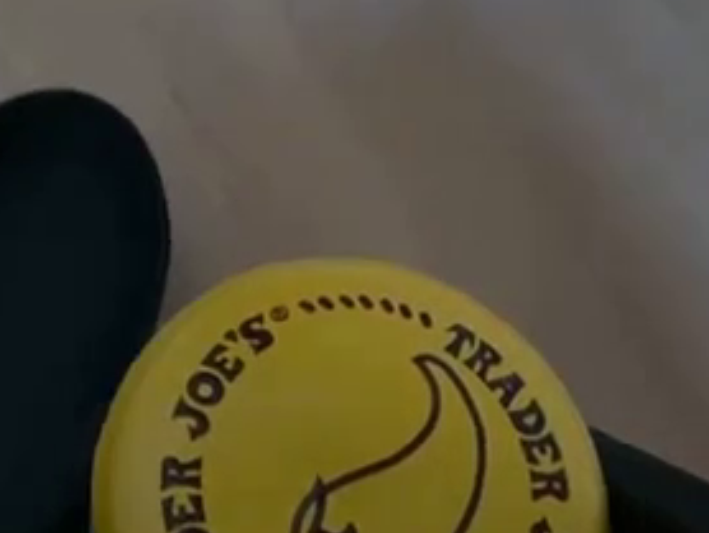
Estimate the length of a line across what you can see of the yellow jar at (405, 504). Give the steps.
Physical size ≈ 4.9 cm
Edge pixels: (93, 504), (605, 504)
Size in pixels = 605 - 93 = 512 px
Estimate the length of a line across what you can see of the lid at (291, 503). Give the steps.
Physical size ≈ 4.9 cm
Edge pixels: (93, 503), (605, 503)
Size in pixels = 605 - 93 = 512 px
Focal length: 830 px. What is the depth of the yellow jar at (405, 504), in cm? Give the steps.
Depth = focal length * physical size / size in pixels = 830 * 4.9 / 512 = 7.9 cm
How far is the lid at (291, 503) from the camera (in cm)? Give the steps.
Depth = focal length * physical size / size in pixels = 830 * 4.9 / 512 = 7.9 cm
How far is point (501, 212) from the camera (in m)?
0.248
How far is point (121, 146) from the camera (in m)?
0.193
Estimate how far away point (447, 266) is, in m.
0.239
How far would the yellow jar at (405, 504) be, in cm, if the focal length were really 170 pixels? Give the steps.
Depth = focal length * physical size / size in pixels = 170 * 4.9 / 512 = 1.6 cm
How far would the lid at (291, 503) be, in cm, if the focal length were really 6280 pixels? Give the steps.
Depth = focal length * physical size / size in pixels = 6280 * 4.9 / 512 = 60.1 cm
